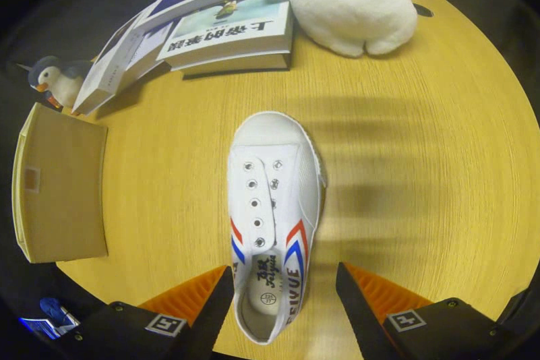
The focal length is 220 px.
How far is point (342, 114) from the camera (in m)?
0.230
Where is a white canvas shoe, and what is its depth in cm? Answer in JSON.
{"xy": [272, 214], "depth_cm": 17.6}
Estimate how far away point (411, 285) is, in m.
0.193
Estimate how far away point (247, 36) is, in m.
0.182
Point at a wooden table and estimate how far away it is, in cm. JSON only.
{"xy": [439, 187], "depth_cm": 20.0}
